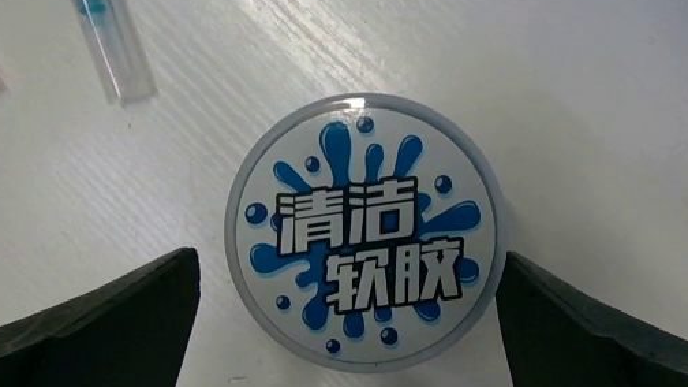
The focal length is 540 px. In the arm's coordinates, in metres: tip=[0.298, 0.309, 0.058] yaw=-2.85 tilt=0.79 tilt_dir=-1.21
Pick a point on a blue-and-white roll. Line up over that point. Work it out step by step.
Blue-and-white roll: pixel (366, 229)
Where the gripper would land: (344, 263)
Error right in the image ≈ 0.008 m
Error up in the image ≈ 0.012 m
Image right, in the arm's axes = (cos(yaw), sin(yaw)) = (cos(-2.85), sin(-2.85)) = (-0.958, -0.287)
Image up, in the arm's axes = (-sin(yaw), cos(yaw)) = (0.287, -0.958)
Move = error right × image right + error up × image up = 0.008 × (-0.958, -0.287) + 0.012 × (0.287, -0.958) = (-0.004, -0.014) m
New position = tip + move = (0.298, 0.309) + (-0.004, -0.014) = (0.294, 0.295) m
Length of the move = √((-0.004)² + (-0.014)²) = 0.015 m
Lined up before moving (within 0.02 m)? 0.015 < 0.02, so yes
